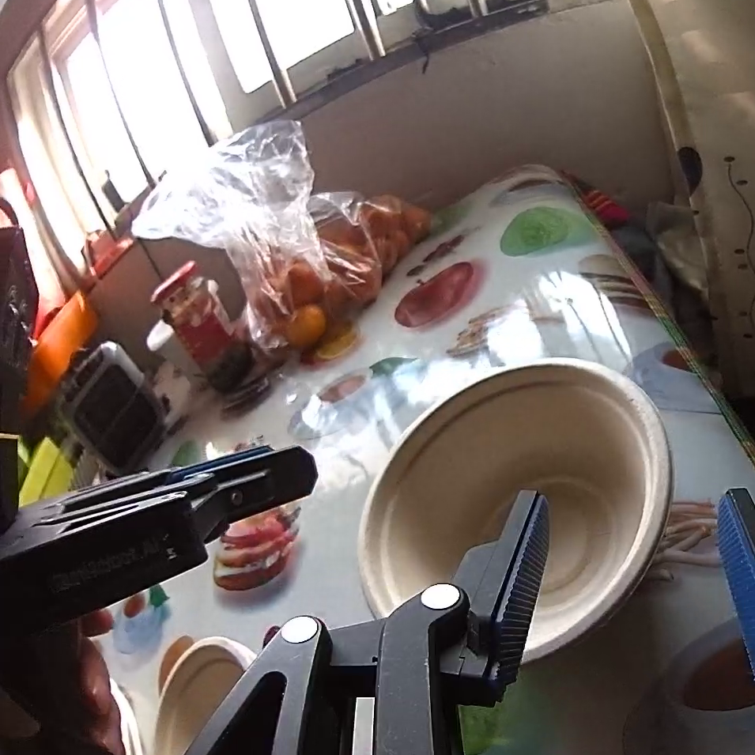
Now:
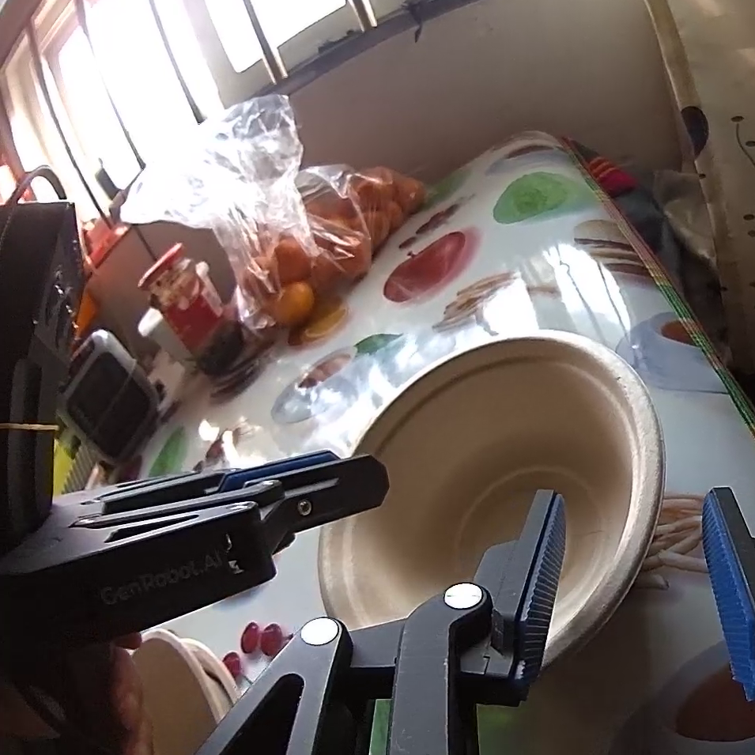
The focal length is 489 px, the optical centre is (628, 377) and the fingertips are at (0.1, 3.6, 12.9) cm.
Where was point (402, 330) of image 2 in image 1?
[415, 355]
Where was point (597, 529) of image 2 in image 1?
[608, 531]
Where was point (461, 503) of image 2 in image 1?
[484, 512]
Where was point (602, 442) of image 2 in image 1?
[615, 455]
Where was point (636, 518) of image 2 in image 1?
[649, 521]
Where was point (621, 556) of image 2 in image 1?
[635, 555]
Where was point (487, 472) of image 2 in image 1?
[507, 484]
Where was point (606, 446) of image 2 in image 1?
[619, 459]
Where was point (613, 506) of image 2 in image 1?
[624, 511]
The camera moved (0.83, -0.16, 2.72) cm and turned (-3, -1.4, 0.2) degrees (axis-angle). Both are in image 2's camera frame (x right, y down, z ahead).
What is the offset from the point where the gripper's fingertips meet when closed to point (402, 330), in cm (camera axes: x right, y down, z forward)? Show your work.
In image 1: (415, 355)
Lens distortion: too large to triangulate
Depth ≈ 31.5 cm
Right of the camera ≈ -15.8 cm
Down from the camera ≈ -3.2 cm
From the fingertips = (right, down, depth) - fingertips = (-15.8, -3.2, 31.5) - (0.1, 3.6, 12.9) = (-15.9, -6.8, 18.6) cm
Would the fingertips close on that exact spot? no
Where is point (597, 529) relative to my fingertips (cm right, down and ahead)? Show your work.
In image 1: (608, 531)
Lens distortion: small
With the camera's turn undone = (608, 531) rotated by (3, 1.4, -0.2) degrees = (621, 503)
Parallax in y = 503 - 529 = -26 px
Pixels from centre = 503 - 377 = 126 px
Depth = (focal length · move down - pixels from centre · move ahead) / parallax = (489 · (-0.16) - 126 · 2.72) / (-26) = (-78.24 - 342.72) / (-26) = -420.96 / (-26) = 16.2 cm
Right of the camera ≈ -1.1 cm
Down from the camera ≈ 5.2 cm
From the fingertips = (right, down, depth) - fingertips = (-1.1, 5.2, 16.2) - (0.1, 3.6, 12.9) = (-1.2, 1.6, 3.3) cm
Would the fingertips close on that exact spot? no
